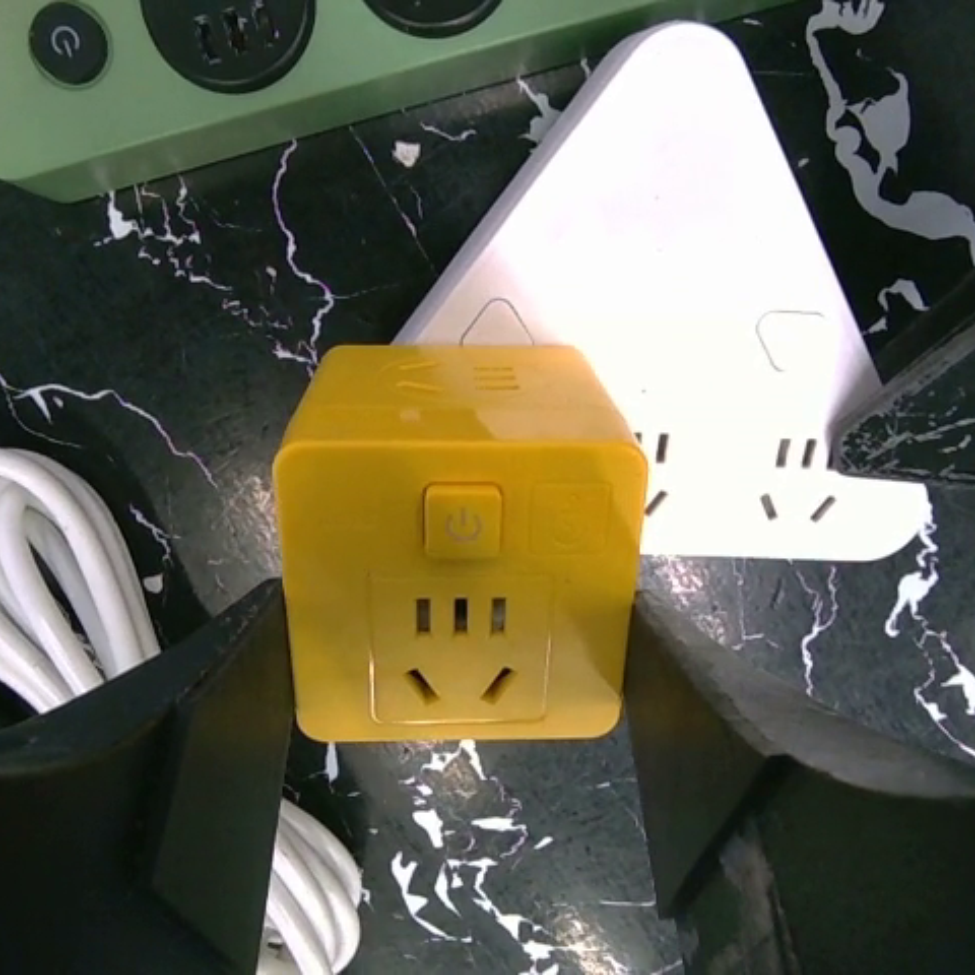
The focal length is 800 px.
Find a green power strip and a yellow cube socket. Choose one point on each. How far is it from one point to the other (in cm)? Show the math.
Green power strip: pixel (96, 96), depth ≈ 17.0 cm
Yellow cube socket: pixel (462, 486), depth ≈ 12.3 cm
Gap in the image plane ≈ 11.7 cm
Depth gap = 17.0 - 12.3 = 4.7 cm
Total distance = √(gap in the image plane² + depth gap²) = √(11.7² + 4.7²) = 12.6 cm
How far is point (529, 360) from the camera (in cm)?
16.0
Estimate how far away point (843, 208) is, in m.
0.208
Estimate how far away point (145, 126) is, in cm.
17.2
